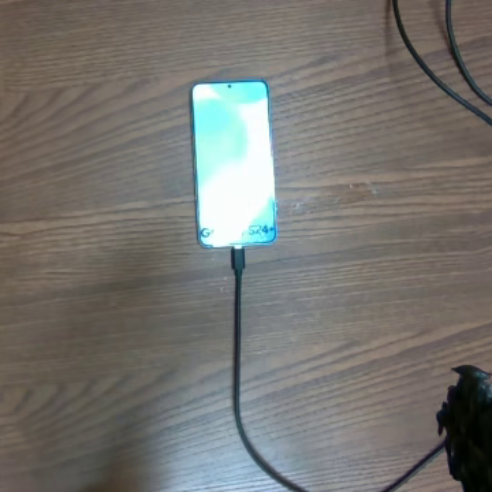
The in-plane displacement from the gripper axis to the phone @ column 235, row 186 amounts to 1.2 inches right and 2.5 inches down.
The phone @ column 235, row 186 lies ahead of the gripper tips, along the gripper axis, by 13.3 inches.
